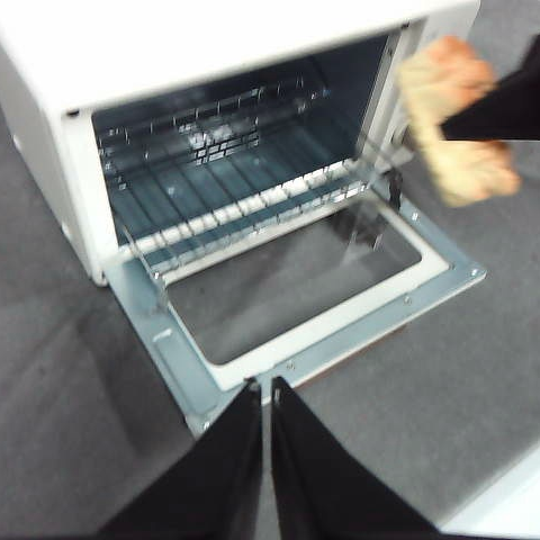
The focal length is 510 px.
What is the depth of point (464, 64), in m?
0.306
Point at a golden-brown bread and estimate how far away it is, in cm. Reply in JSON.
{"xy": [444, 78], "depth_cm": 31.0}
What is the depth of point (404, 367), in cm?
43.5
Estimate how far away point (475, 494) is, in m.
0.379
